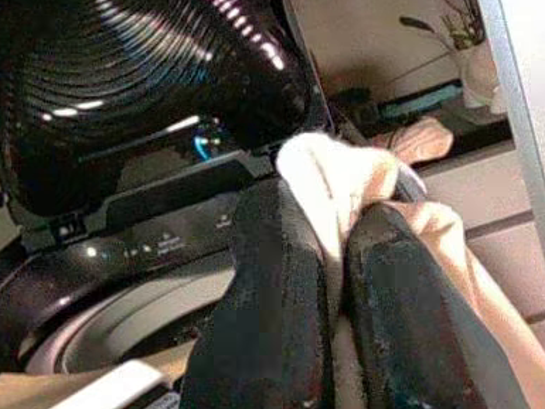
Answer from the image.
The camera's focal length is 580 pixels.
What is the depth value of the surface at (262, 282) in m?
0.070
The surface at (57, 135) from the surface at (26, 187), distance in m?
0.109
Is the distance from the camera to the surface at (544, 152) greater than the distance to the surface at (57, 135)? (Y/N)
N
How much distance lies between the surface at (532, 113) and the surface at (479, 341), point to point in m?
0.284
Guess how far the surface at (479, 341) is from the lens. Give it in m.
0.066
How much further from the camera does the surface at (26, 187) appear to be than the surface at (532, 113) in m?
0.536
The surface at (102, 48) is how far from the camera in m?
0.744
